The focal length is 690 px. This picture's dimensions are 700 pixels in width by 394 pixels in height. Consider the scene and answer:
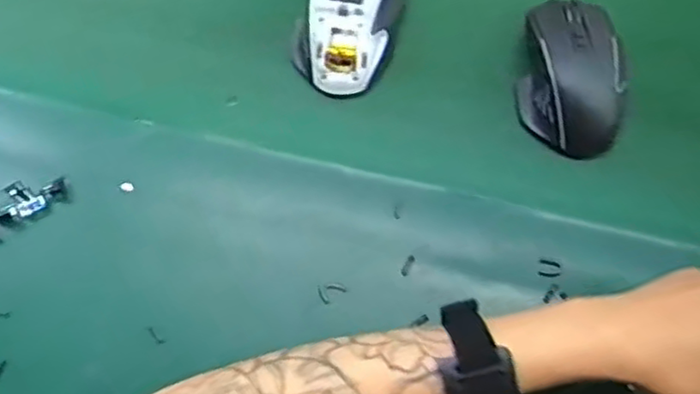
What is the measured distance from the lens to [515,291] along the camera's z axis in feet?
1.440

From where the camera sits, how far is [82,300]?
449 millimetres

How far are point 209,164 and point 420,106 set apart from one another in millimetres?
177

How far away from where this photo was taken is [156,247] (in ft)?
1.516

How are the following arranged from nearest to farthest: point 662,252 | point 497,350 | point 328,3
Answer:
point 497,350
point 662,252
point 328,3

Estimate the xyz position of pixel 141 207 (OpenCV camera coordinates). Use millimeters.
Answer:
(-142, 7, 472)

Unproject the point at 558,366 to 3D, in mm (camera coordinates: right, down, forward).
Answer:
(105, 85, 347)

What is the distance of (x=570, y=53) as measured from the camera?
0.465 meters

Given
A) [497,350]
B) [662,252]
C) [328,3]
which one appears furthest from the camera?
[328,3]

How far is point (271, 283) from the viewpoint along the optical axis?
1.477 ft

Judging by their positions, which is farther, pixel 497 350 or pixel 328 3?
pixel 328 3

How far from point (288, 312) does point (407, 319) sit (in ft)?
0.249

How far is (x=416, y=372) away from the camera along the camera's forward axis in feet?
1.103

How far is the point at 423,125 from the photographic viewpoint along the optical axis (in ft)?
1.803

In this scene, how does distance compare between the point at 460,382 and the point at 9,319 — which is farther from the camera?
the point at 9,319

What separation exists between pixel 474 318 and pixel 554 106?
0.583 ft

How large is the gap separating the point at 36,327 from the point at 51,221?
0.233 ft

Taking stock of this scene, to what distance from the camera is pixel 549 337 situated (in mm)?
354

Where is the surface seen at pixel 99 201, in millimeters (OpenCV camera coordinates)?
(-171, 3, 473)

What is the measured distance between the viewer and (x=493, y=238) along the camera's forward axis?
1.465 feet

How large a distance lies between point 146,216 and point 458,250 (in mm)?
211

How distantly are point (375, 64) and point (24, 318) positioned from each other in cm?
28.6

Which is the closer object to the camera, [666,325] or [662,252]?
[666,325]
